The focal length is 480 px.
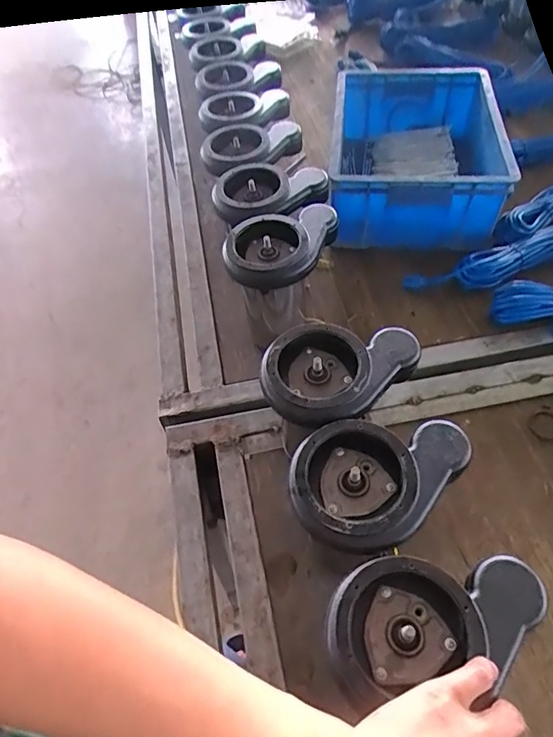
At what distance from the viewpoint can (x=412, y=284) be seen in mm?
821

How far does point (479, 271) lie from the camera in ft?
2.643

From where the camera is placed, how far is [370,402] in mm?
495

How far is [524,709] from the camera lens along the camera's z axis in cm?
47.1

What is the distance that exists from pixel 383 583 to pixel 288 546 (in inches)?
7.76

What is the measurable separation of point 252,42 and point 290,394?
3.331ft

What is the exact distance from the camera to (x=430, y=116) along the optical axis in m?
1.120

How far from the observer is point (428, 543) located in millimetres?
555

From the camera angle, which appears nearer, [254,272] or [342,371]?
[342,371]

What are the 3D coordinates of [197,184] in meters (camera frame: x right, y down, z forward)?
(-0.178, -0.415, 1.090)

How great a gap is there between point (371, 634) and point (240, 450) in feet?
1.079

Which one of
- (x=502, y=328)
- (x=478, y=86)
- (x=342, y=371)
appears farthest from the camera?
(x=478, y=86)

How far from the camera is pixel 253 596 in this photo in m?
0.556

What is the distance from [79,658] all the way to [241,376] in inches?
21.32

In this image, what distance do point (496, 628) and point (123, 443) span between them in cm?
151.4

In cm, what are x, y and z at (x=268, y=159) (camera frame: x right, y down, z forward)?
(-1.4, -35.0, 81.0)

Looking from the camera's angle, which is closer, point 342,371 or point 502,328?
point 342,371

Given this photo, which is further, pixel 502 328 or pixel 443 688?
pixel 502 328

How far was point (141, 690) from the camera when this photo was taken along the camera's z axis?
22.9cm

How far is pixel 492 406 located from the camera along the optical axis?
688mm

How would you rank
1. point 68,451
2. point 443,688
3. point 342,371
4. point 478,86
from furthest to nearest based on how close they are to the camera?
point 68,451, point 478,86, point 342,371, point 443,688

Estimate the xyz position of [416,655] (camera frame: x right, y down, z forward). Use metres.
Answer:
(0.107, 0.219, 0.369)

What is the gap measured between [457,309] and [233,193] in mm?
414
